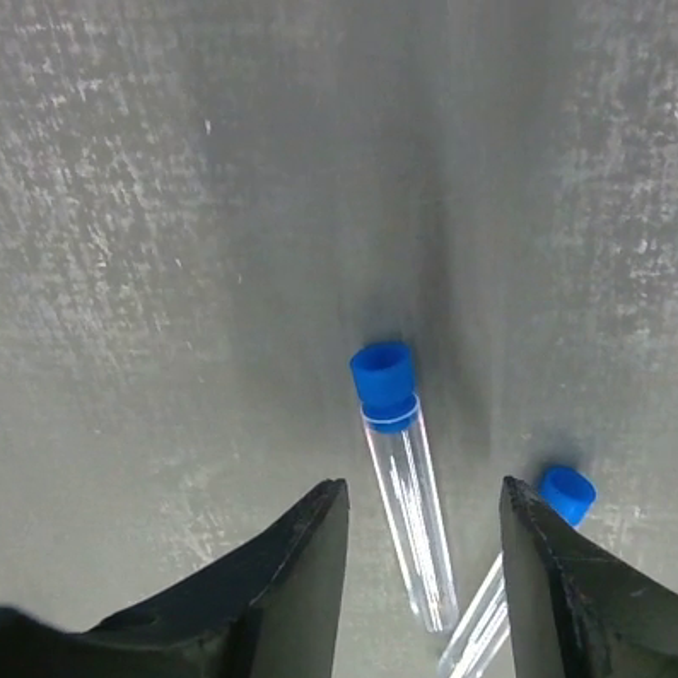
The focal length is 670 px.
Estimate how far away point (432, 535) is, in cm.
17.5
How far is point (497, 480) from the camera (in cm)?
16.6
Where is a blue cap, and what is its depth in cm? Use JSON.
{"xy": [566, 487], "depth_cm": 15.6}
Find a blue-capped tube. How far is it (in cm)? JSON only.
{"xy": [383, 371], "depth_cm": 13.7}
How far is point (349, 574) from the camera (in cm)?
18.5
